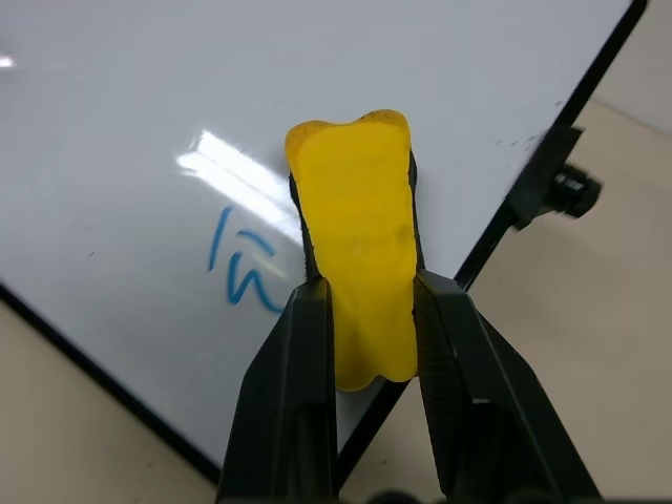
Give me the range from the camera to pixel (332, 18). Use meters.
about 0.149 m
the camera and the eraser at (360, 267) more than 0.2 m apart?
no
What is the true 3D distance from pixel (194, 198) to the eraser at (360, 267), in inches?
about 2.7 in
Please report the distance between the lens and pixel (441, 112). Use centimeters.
about 13.8 cm
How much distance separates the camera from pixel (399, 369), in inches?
about 4.0 in
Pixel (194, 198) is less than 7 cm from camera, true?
no
